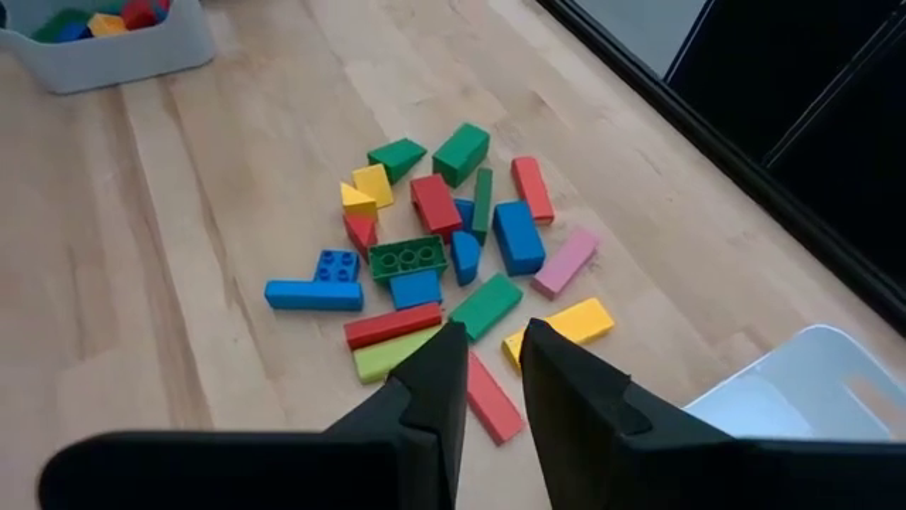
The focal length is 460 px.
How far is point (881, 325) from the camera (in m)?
0.40
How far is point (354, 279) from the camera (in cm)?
38.6
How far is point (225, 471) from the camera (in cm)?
3.4
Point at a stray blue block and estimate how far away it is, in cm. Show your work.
Pixel: (520, 242)
Endpoints: (508, 203), (529, 273)
Size in pixels = √((529 - 508)² + (273 - 203)²) = 73 px
Real size ≈ 6.7 cm
Distance = focal length × real size / size in pixels = 460 × 6.7 / 73 = 42.2 cm
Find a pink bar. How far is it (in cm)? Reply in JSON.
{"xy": [564, 264], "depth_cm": 40.2}
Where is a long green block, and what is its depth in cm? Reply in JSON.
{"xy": [375, 359], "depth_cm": 34.7}
